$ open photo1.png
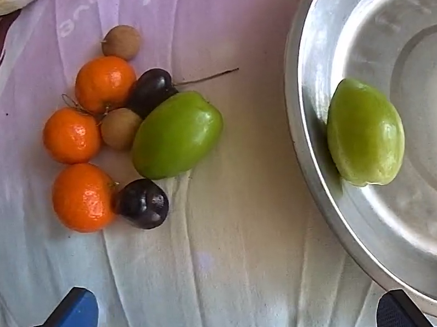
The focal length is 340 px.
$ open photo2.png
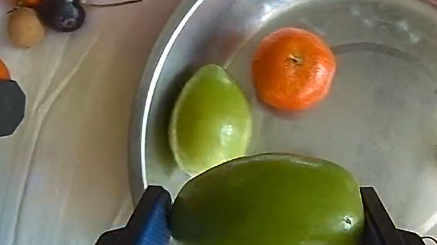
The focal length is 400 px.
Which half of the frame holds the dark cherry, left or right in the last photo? Left.
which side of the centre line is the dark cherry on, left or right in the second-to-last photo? Left.
